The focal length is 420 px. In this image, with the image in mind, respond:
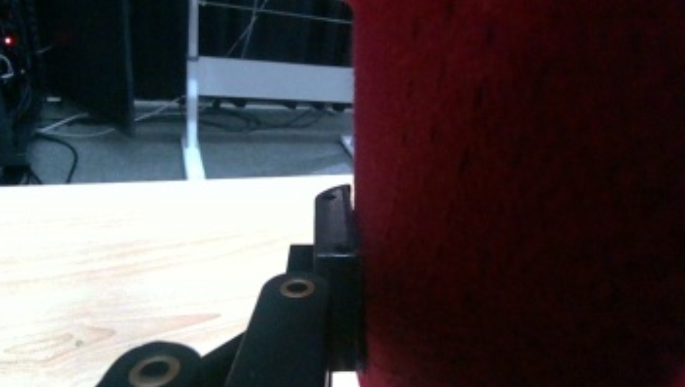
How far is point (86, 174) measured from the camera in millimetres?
1367

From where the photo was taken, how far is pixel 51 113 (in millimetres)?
1659

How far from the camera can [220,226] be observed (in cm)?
39.7

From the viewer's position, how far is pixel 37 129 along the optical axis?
1.541 metres

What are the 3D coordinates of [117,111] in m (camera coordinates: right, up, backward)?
(-0.785, 0.285, -1.447)

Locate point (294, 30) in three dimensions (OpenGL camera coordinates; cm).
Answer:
(-19.6, 66.4, -173.5)

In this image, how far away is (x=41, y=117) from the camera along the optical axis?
1615mm

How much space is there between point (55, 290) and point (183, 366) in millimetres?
308

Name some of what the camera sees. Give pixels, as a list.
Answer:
- cap (545, 209)

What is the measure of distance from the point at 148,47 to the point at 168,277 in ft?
5.433

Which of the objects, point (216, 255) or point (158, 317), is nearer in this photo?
point (158, 317)

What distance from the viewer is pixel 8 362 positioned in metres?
0.242

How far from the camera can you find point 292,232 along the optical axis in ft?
1.354

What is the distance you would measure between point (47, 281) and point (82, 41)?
1.431 meters

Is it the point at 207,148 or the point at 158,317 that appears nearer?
the point at 158,317

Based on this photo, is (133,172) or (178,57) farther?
(178,57)

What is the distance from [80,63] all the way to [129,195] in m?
1.367

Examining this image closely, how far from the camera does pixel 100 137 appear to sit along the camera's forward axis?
158.8 centimetres
